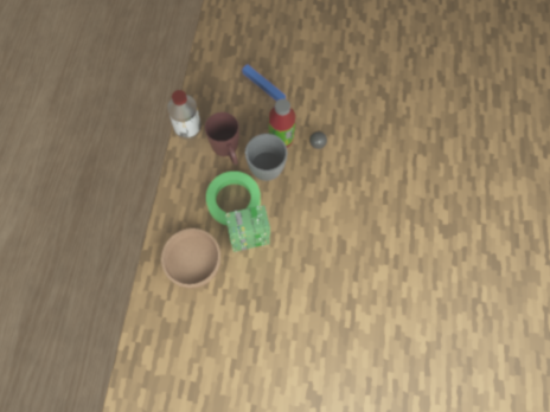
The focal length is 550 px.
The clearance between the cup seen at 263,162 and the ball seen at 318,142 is 6.7 cm.
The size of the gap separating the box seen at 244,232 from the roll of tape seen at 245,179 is 1.0 cm.
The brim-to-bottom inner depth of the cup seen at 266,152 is 6.7 cm.
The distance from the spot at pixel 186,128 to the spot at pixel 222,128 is 8.3 cm.
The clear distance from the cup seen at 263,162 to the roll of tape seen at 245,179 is 0.9 cm.
